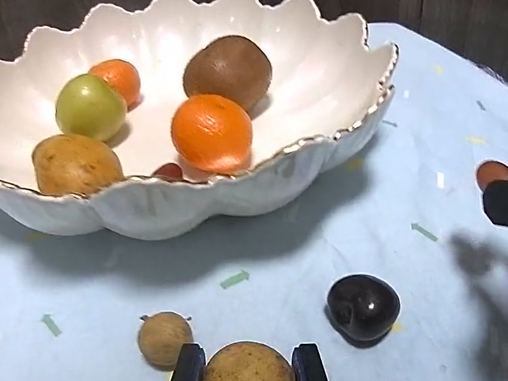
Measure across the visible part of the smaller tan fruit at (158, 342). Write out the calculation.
True size ≈ 2.2 cm
Opposite edges: (139, 347), (192, 335)
Size in the image = √((192 - 139)² + (347 - 335)²) = 54 px
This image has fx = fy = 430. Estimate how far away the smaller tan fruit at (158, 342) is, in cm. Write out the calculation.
Depth = focal length × true size / size in the image = 430 × 2.2 / 54 = 17.5 cm
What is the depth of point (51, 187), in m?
0.195
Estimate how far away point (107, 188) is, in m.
0.144
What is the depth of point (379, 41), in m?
0.396
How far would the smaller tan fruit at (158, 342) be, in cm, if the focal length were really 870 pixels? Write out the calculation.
Depth = focal length × true size / size in the image = 870 × 2.2 / 54 = 35.4 cm
